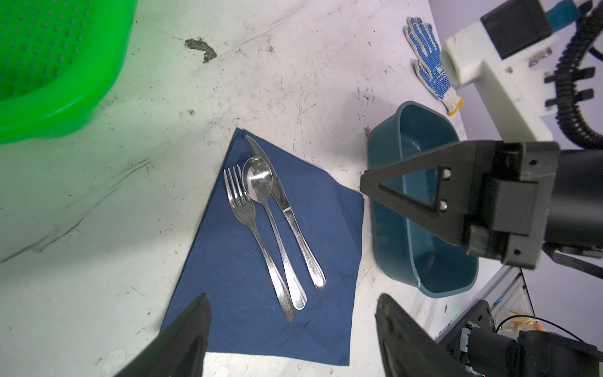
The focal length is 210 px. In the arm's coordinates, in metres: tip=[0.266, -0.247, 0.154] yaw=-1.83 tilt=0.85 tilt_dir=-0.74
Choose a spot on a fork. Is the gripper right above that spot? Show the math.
Fork: at (241, 204)
Going straight down, the gripper lands at: (230, 274)
Error right in the picture ≈ 0.007 m
Error up in the picture ≈ 0.065 m
Picture right, in the arm's axes = (cos(yaw), sin(yaw)) = (cos(-1.83), sin(-1.83)) = (-0.256, -0.967)
Picture up, in the arm's axes = (-sin(yaw), cos(yaw)) = (0.967, -0.256)
Move = error right · picture right + error up · picture up = 0.007 · (-0.256, -0.967) + 0.065 · (0.967, -0.256) = (0.061, -0.023) m
Goal = tip + move = (0.266, -0.247) + (0.061, -0.023) = (0.327, -0.270) m
Length of the move = √(0.061² + (-0.023)²) = 0.065 m
Lined up (within 0.02 m)? 0.065 ≥ 0.02, so no
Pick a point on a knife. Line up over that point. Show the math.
Knife: at (317, 275)
Going straight down, the gripper lands at: (230, 274)
Error right in the picture ≈ 0.101 m
Error up in the picture ≈ -0.007 m
Picture right, in the arm's axes = (cos(yaw), sin(yaw)) = (cos(-1.83), sin(-1.83)) = (-0.256, -0.967)
Picture up, in the arm's axes = (-sin(yaw), cos(yaw)) = (0.967, -0.256)
Move = error right · picture right + error up · picture up = 0.101 · (-0.256, -0.967) + (-0.007) · (0.967, -0.256) = (-0.033, -0.096) m
Goal = tip + move = (0.266, -0.247) + (-0.033, -0.096) = (0.233, -0.343) m
Length of the move = √((-0.033)² + (-0.096)²) = 0.102 m
Lined up to begin with (within 0.02 m)? 0.102 ≥ 0.02, so no
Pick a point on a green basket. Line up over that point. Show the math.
Green basket: at (63, 40)
Going straight down, the gripper lands at: (230, 274)
Error right in the picture ≈ -0.151 m
Error up in the picture ≈ 0.180 m
Picture right, in the arm's axes = (cos(yaw), sin(yaw)) = (cos(-1.83), sin(-1.83)) = (-0.256, -0.967)
Picture up, in the arm's axes = (-sin(yaw), cos(yaw)) = (0.967, -0.256)
Move = error right · picture right + error up · picture up = -0.151 · (-0.256, -0.967) + 0.180 · (0.967, -0.256) = (0.213, 0.100) m
Goal = tip + move = (0.266, -0.247) + (0.213, 0.100) = (0.479, -0.147) m
Length of the move = √(0.213² + 0.100²) = 0.235 m
Lined up to begin with (within 0.02 m)? 0.235 ≥ 0.02, so no
